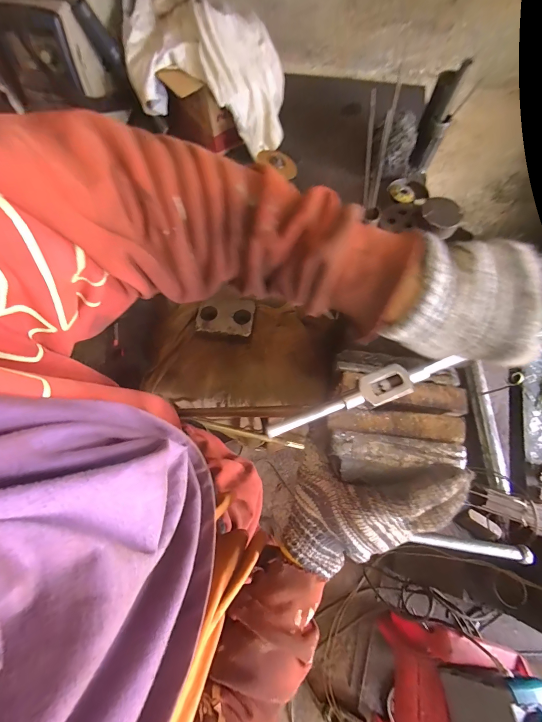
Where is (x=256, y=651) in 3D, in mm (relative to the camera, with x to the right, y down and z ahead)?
(-13, 261, 275)

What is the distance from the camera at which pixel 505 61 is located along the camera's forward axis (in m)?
0.697

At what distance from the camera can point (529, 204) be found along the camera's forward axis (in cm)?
95.6

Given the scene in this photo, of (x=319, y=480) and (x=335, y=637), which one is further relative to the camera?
(x=335, y=637)

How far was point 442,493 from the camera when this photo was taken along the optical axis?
0.262 metres

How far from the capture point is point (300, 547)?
0.309 m

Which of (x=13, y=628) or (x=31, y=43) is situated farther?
(x=31, y=43)

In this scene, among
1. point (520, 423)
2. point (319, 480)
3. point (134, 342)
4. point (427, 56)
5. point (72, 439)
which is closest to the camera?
point (72, 439)

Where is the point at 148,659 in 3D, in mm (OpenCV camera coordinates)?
(-60, 147, 151)

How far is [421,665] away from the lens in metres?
0.876

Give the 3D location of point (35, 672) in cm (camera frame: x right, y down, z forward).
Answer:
(-9.0, 11.9, 11.7)

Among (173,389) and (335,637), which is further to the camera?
(335,637)

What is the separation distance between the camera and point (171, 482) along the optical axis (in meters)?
0.249

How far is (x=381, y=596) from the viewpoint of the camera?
1.068 m

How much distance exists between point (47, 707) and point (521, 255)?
343 mm

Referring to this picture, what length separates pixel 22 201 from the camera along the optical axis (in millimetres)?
160

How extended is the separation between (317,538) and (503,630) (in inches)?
48.29

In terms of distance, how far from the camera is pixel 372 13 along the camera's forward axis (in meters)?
0.679

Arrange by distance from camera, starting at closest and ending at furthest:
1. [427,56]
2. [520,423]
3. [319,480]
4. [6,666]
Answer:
[6,666]
[319,480]
[427,56]
[520,423]

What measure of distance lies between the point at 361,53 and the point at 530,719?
153.5 centimetres

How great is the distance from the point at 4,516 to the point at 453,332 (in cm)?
27.4

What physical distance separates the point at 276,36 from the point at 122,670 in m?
1.075

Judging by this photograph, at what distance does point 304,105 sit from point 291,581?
0.901 m
